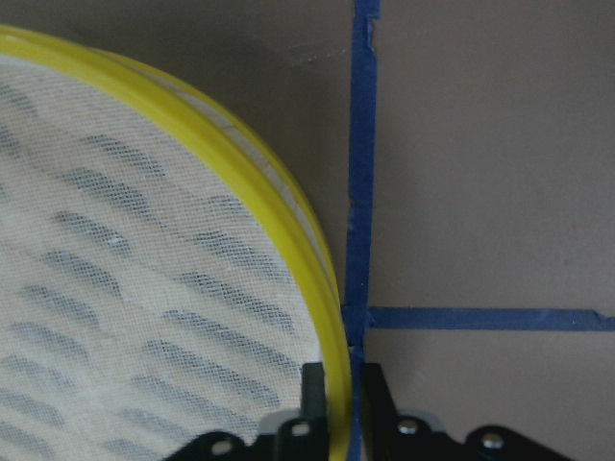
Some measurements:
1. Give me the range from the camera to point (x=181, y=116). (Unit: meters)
0.119 meters.
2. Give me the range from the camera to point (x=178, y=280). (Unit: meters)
0.163 meters.
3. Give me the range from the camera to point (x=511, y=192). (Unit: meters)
0.175 meters.
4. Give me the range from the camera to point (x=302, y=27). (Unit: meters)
0.163 meters.
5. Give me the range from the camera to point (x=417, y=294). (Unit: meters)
0.186 meters.
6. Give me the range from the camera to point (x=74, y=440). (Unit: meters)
0.175 meters.
